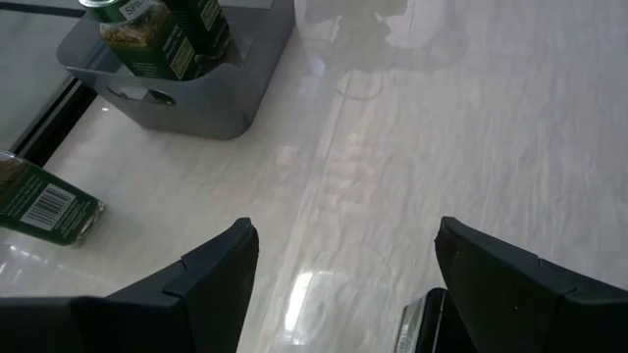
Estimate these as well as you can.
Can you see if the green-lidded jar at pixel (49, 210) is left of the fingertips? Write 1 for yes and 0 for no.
1

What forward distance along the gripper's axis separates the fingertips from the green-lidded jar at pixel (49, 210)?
0.101 m.

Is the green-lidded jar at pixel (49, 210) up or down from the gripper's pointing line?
Down.

